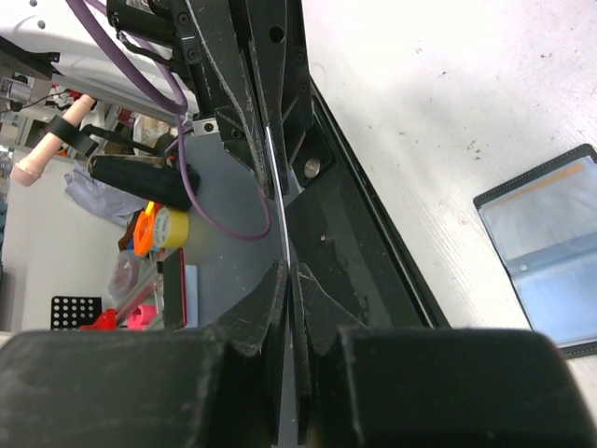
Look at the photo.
What's the camera's distance to point [196, 92]?
a) 146 millimeters b) 227 millimeters c) 94 millimeters d) 354 millimeters
b) 227 millimeters
What's nearer the camera in this picture, point [29, 137] or point [158, 394]?
a) point [158, 394] b) point [29, 137]
a) point [158, 394]
Between point [452, 215] and point [196, 92], what's the distance?
a) 284 millimeters b) 170 millimeters
a) 284 millimeters
Find the distance between point [452, 215] and the camera.
a) 179 millimeters b) 84 millimeters c) 383 millimeters
c) 383 millimeters
How distant is point [418, 205] from point [364, 433]?
a) 407 millimeters b) 267 millimeters
a) 407 millimeters
Now find how far point [496, 21] is from point [29, 137].
a) 2956 millimeters b) 1799 millimeters
a) 2956 millimeters
Guess how far point [364, 433] is from the lens.
a) 276 millimeters b) 132 millimeters c) 63 millimeters d) 30 millimeters
d) 30 millimeters
What's the depth of point [418, 205] in this frame?
a) 200 millimeters b) 414 millimeters
b) 414 millimeters
